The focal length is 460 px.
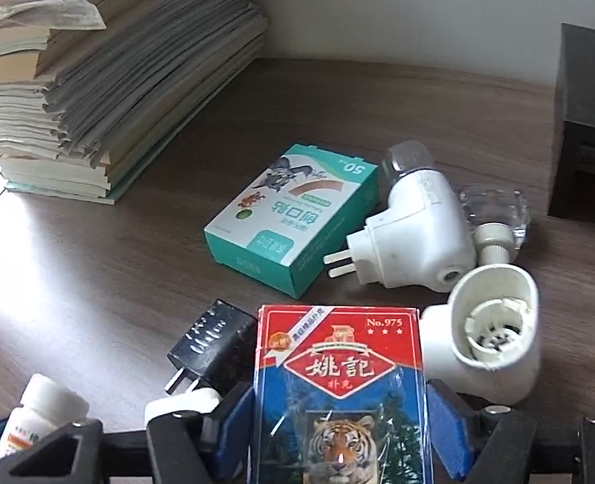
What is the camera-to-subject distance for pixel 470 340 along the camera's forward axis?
0.18 metres

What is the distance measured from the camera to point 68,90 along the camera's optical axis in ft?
1.05

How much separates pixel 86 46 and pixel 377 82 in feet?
0.93

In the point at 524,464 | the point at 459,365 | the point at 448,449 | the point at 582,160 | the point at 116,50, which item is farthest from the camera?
the point at 116,50

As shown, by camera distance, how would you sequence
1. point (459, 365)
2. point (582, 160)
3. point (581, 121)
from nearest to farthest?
point (459, 365)
point (581, 121)
point (582, 160)

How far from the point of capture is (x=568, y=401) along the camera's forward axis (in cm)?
19.5

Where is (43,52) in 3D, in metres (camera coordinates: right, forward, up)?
(-0.192, 0.289, 0.144)

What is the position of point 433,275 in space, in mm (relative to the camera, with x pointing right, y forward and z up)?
(71, 234, -17)

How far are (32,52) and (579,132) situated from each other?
0.38 metres

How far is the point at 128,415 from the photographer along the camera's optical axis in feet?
0.79

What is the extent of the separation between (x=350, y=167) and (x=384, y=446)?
0.21m

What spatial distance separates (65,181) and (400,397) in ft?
1.30

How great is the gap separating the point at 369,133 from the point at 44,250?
12.00 inches

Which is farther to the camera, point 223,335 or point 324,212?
point 324,212

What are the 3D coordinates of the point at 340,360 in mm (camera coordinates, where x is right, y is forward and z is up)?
(13, 142, -37)

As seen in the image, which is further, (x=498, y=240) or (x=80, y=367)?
(x=80, y=367)

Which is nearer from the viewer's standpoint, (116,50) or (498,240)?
(498,240)

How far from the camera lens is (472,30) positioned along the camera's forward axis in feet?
1.38

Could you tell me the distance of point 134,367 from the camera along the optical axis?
26.5 cm

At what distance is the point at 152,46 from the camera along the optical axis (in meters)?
0.38

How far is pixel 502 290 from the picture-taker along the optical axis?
0.20 metres

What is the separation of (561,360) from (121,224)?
1.104 ft

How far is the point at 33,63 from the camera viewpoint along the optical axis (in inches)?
11.50
